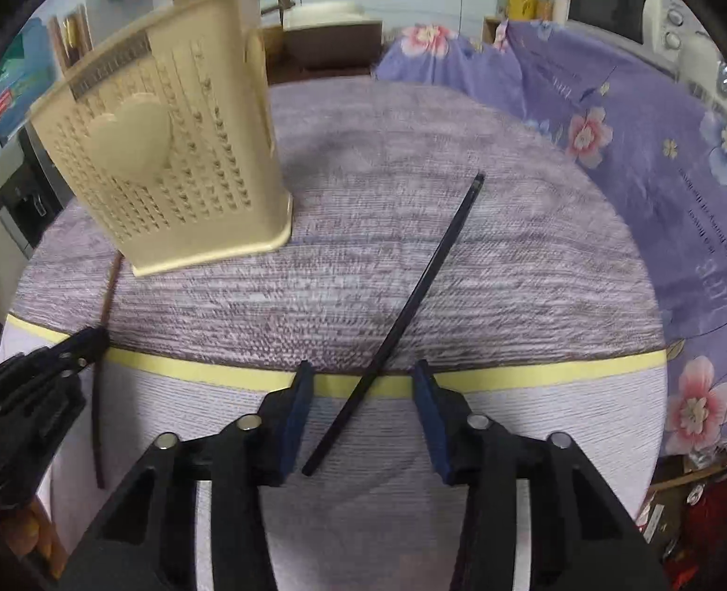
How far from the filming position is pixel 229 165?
4.85 inches

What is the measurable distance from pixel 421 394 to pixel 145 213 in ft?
0.586

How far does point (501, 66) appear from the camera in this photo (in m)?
0.514

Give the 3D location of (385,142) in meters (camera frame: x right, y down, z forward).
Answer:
(0.022, -0.150, 0.254)

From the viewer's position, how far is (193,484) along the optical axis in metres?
0.061

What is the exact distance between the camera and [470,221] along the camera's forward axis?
18.2 cm

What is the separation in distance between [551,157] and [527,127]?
81mm

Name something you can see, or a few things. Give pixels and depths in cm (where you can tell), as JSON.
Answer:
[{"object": "black chopstick", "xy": [409, 301], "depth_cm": 15.0}, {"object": "crumpled floral cloth", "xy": [644, 179]}]

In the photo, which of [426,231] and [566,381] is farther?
[426,231]

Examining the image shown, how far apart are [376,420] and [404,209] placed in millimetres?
139

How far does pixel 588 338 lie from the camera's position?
0.420 feet

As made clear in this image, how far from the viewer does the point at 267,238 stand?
17.3 centimetres

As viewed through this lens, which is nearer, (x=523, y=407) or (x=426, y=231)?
(x=523, y=407)

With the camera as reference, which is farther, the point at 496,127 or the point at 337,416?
the point at 496,127

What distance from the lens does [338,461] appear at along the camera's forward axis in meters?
0.107

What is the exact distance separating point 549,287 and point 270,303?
0.163m

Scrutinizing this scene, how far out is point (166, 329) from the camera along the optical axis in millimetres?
146

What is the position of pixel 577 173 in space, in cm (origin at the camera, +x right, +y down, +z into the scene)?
(23.7, -13.5, 23.2)
